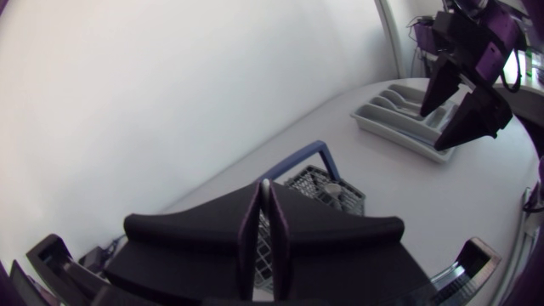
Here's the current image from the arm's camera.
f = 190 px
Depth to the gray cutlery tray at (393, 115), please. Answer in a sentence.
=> In camera coordinates, the gray cutlery tray at (393, 115) has a depth of 494 mm.
